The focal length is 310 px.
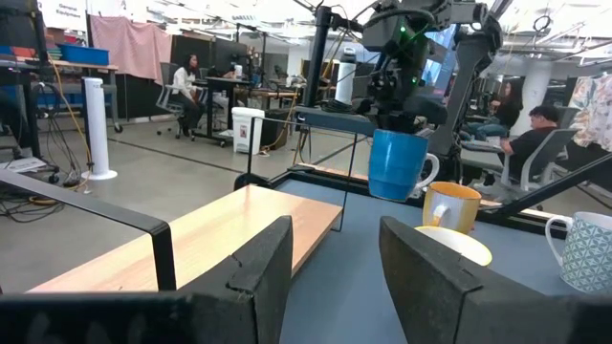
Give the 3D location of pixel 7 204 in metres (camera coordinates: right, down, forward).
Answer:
(-2.111, 0.209, 2.147)

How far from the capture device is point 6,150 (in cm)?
263.4

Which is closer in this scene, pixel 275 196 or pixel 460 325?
pixel 460 325

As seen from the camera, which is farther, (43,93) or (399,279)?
(43,93)

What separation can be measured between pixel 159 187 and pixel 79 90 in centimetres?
130.4

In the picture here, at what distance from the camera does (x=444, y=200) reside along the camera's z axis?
48.5 cm

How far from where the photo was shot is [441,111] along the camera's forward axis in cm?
49.2

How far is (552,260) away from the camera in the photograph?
53.9 centimetres

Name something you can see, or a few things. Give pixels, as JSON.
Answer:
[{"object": "blue mug", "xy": [396, 164]}]

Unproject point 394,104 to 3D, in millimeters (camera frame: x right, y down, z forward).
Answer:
(135, -111, 487)

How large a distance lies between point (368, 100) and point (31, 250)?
2114mm

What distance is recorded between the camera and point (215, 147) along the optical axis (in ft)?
13.276

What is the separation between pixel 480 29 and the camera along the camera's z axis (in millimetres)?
646

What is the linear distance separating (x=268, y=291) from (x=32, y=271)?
81.76 inches

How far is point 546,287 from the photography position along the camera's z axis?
0.455 meters

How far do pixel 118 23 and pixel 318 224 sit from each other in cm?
428.5

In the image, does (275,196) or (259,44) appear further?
(259,44)

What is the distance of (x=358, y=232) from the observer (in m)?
0.560
